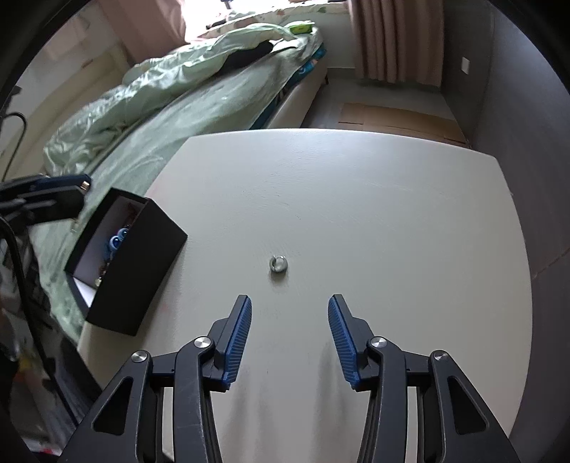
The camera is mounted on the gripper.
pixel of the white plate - not in view
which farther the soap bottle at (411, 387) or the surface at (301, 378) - not in view
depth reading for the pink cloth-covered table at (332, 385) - pink cloth-covered table not found
